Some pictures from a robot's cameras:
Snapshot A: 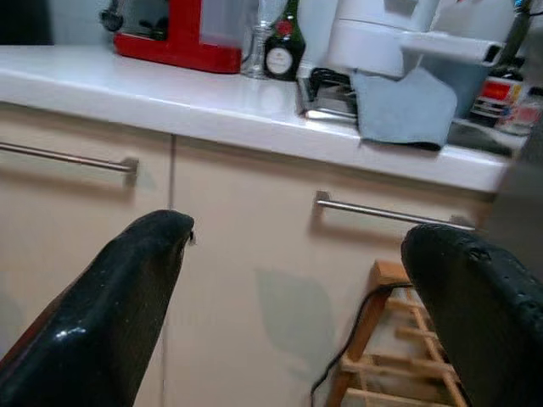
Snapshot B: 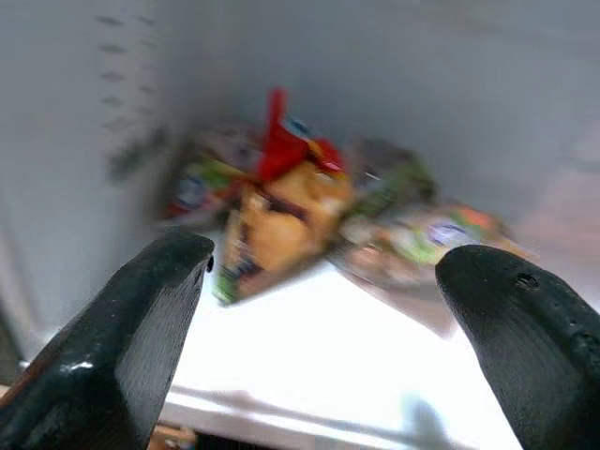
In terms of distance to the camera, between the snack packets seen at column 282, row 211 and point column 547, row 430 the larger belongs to the snack packets seen at column 282, row 211.
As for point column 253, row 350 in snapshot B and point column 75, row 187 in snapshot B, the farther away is point column 253, row 350 in snapshot B.
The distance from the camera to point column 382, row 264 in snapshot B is 0.209 m.
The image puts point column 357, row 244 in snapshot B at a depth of 0.220 m.
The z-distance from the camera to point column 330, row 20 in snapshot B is 0.262 m.
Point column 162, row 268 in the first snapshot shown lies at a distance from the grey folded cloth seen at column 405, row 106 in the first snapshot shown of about 0.413 m.
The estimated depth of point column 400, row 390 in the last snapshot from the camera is 0.176 m.
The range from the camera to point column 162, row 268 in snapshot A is 0.080 m.
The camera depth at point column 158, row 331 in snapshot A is 0.085 m.
